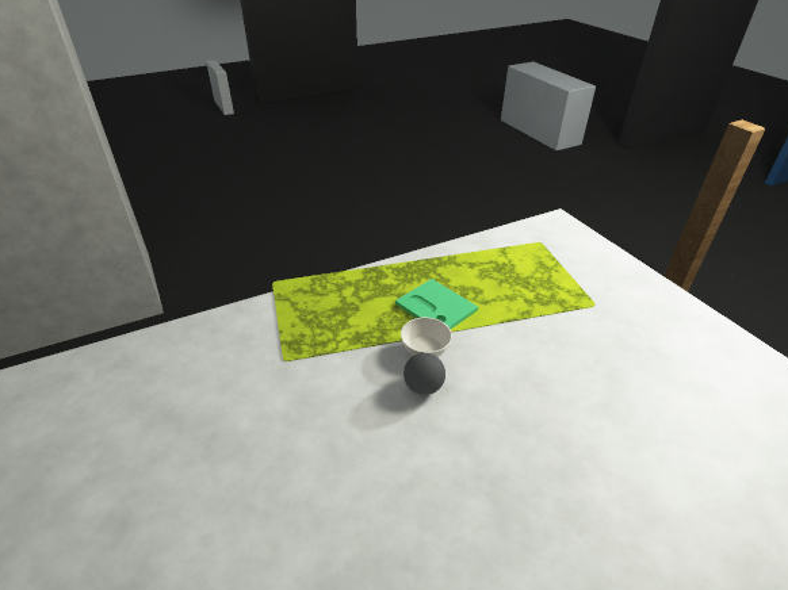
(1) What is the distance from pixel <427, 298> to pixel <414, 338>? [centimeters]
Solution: 11.3
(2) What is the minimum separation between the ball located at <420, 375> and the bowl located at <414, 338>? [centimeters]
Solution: 0.7
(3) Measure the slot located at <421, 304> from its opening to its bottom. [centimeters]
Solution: 0.5
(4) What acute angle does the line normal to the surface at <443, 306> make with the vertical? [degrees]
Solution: 1
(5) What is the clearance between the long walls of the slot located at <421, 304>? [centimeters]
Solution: 3.2
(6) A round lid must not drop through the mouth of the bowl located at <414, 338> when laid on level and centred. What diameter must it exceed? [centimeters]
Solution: 8.3
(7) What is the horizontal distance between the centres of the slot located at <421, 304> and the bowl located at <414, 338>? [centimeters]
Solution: 11.5
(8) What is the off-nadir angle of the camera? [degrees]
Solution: 51
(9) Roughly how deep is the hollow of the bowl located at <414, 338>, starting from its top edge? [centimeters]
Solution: 3.2
